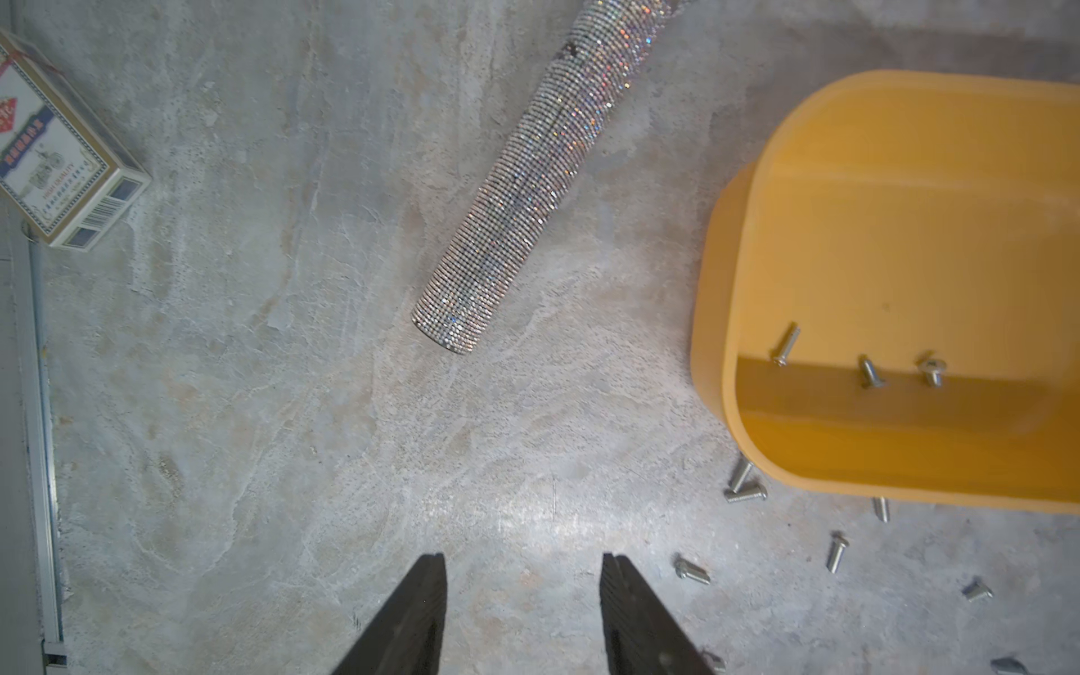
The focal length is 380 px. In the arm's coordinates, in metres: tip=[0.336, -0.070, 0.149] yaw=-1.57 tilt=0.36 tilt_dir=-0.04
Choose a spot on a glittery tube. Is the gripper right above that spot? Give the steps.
Glittery tube: at (527, 175)
Where the gripper would land: (522, 413)
Offset right in the picture ~ 0.002 m
Offset up in the picture ~ 0.119 m
Picture right, in the arm's axes = (cos(yaw), sin(yaw)) = (cos(-1.57), sin(-1.57)) = (0.001, -1.000)
Picture up, in the arm's axes = (-sin(yaw), cos(yaw)) = (1.000, 0.001)
Move = offset right * picture right + offset up * picture up = 0.002 * (0.001, -1.000) + 0.119 * (1.000, 0.001) = (0.119, -0.002) m
New position = tip + move = (0.336, -0.070) + (0.119, -0.002) = (0.455, -0.072) m
Length of the move = sqrt(0.119**2 + (-0.002)**2) = 0.119 m
Lined up (within 0.02 m)? 0.119 >= 0.02, so no
